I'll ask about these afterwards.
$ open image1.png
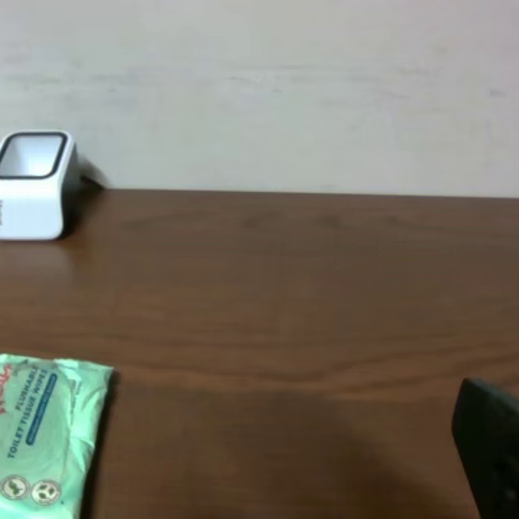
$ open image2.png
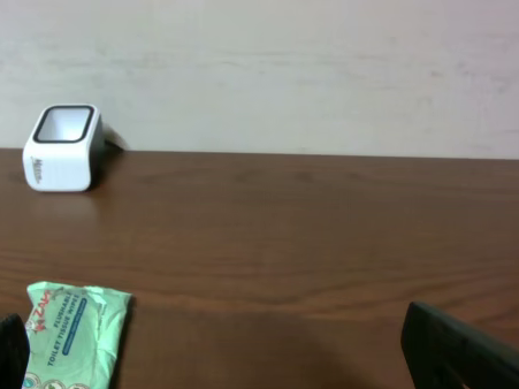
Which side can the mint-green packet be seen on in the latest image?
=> left
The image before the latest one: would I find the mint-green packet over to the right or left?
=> left
